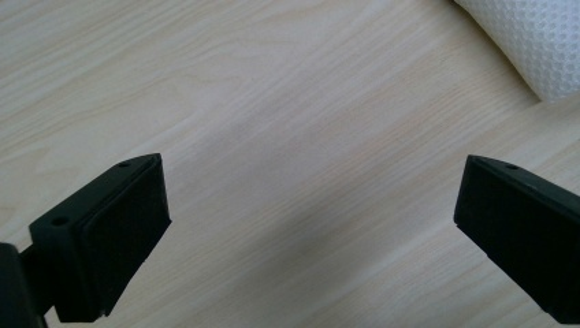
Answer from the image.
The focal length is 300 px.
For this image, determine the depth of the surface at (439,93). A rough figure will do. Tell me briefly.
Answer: It's about 16 cm away.
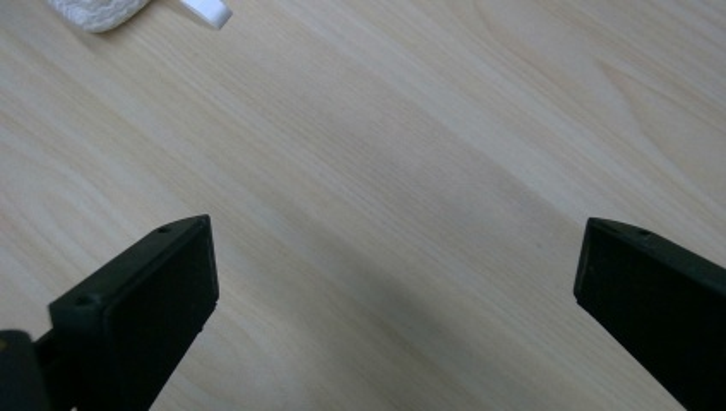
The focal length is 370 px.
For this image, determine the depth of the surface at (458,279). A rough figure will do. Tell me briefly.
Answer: It's about 15 cm away.
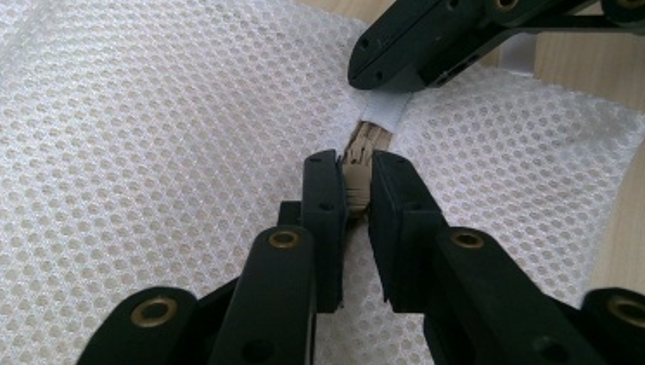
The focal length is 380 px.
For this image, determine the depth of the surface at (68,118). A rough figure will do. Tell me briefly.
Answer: It's about 12 cm away.
